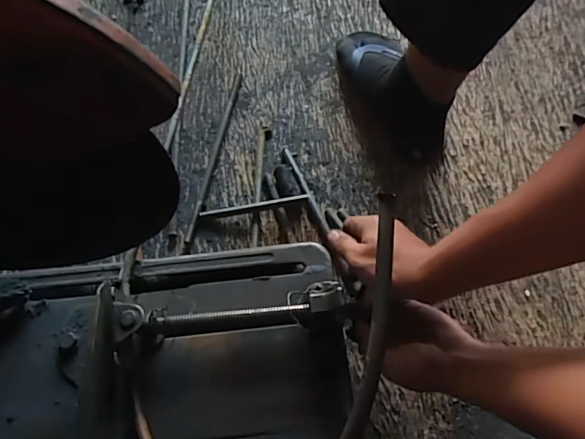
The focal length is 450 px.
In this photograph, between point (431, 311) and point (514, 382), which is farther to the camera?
point (431, 311)

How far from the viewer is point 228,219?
24.76 inches

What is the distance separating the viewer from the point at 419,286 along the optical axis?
396 millimetres

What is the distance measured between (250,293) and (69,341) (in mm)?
199

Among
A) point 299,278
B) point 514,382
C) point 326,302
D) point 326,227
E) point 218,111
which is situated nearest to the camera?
point 514,382

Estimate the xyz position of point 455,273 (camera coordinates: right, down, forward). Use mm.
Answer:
(134, 45, 378)

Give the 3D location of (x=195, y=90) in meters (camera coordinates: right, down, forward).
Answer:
(-0.154, -0.206, 0.721)

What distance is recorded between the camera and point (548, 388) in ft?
1.01

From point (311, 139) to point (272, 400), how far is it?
1.232ft

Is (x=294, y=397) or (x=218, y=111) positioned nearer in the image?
(x=294, y=397)

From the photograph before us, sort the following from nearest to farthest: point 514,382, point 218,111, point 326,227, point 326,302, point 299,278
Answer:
point 514,382, point 326,302, point 299,278, point 326,227, point 218,111

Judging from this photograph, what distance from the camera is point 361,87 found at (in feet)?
2.12

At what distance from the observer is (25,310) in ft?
1.66

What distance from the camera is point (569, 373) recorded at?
0.31 m

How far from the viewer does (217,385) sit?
0.47m

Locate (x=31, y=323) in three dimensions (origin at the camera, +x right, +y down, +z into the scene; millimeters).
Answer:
(-290, 116, 501)

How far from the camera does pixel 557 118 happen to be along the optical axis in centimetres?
70.0

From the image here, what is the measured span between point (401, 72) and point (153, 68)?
42.9 cm

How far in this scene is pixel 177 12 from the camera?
805mm

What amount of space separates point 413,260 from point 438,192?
0.27 meters

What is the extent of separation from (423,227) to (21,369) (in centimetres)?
51.0

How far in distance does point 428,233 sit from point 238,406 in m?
0.33

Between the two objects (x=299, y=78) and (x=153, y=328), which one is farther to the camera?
(x=299, y=78)
